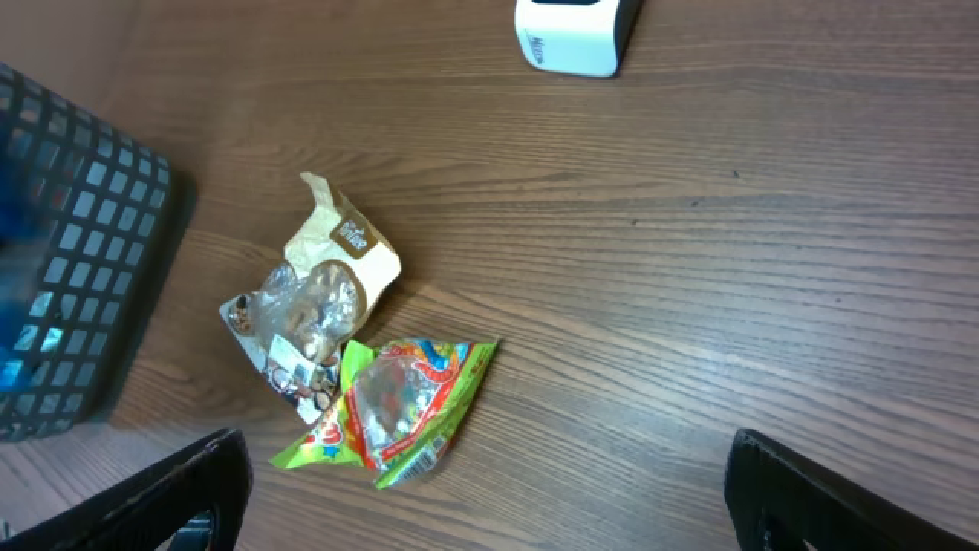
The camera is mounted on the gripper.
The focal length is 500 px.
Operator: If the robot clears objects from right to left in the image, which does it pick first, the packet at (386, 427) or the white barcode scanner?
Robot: The white barcode scanner.
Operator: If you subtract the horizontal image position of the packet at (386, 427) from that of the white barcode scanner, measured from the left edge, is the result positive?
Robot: Yes.
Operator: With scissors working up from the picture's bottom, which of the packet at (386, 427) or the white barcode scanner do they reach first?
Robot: The packet.
